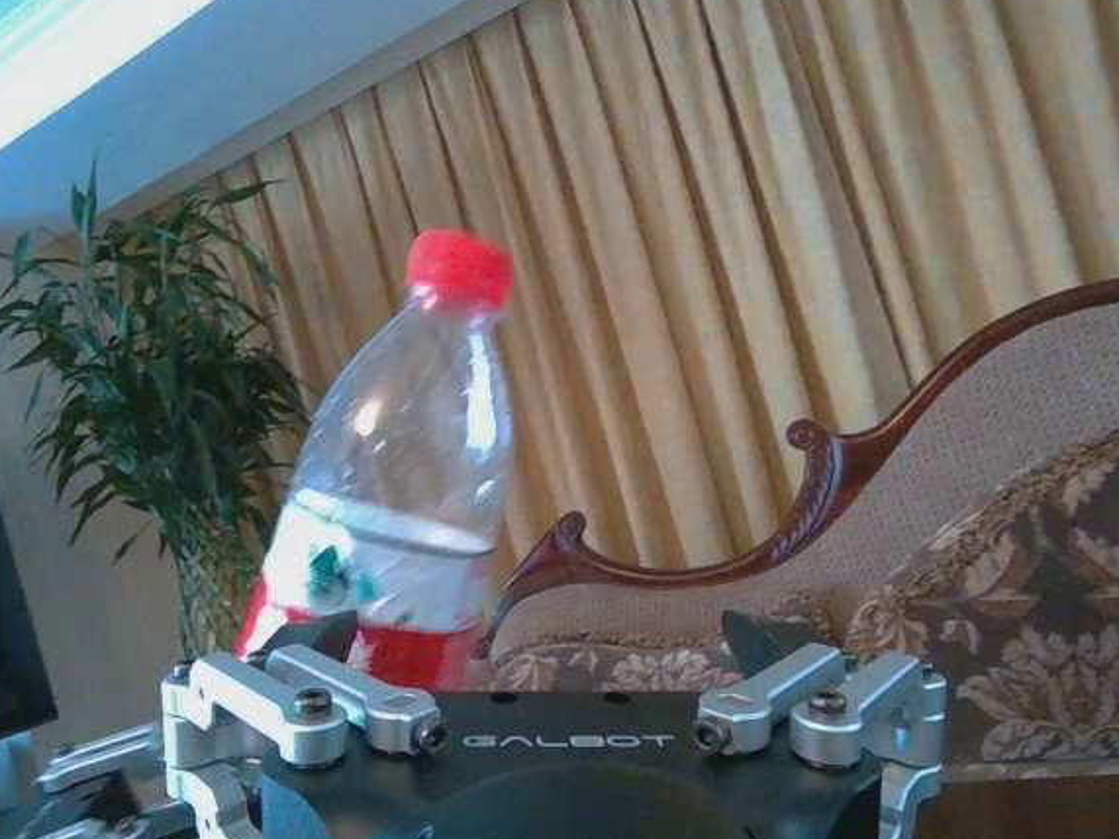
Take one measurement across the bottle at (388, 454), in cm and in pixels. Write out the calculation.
Actual span ≈ 5.9 cm
Opposite edges: (310, 429), (505, 491)
Apparent span = √((505 − 310)² + (491 − 429)²) = 205 px
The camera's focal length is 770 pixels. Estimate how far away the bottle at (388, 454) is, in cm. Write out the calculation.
Depth = focal length × actual span ÷ apparent span = 770 × 5.9 ÷ 205 = 22.2 cm
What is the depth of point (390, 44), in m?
2.219
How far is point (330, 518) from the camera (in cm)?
21.3
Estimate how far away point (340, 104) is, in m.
2.570
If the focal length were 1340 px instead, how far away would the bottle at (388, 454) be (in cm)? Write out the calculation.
Depth = focal length × actual span ÷ apparent span = 1340 × 5.9 ÷ 205 = 38.6 cm
